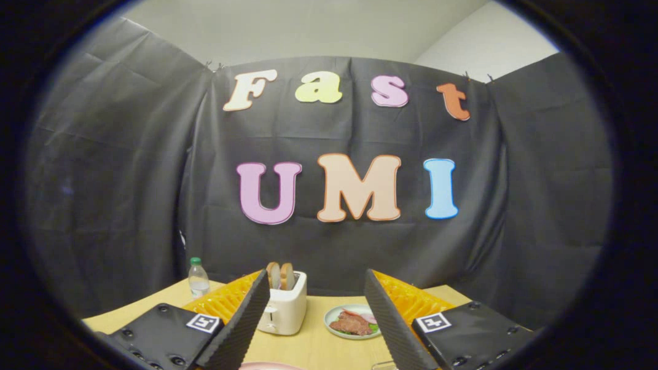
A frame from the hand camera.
<question>When you look at this picture and think about how far things are from the camera, which would you say is nearer, the surface at column 489, row 150 or the surface at column 202, row 122? Reply in plain English.</question>
<answer>The surface at column 489, row 150.</answer>
<question>From the camera, how far is the surface at column 198, row 154 (centimeters)? Reply in plain English.</question>
<answer>Its depth is about 84.3 centimeters.</answer>
<question>Give me the depth of the surface at column 162, row 230. Use centimeters. Reply in plain English.</question>
<answer>Around 69.1 centimeters.</answer>
<question>What's the range from the camera to the surface at column 396, row 244 (centimeters)? Reply in plain English.</question>
<answer>77.5 centimeters.</answer>
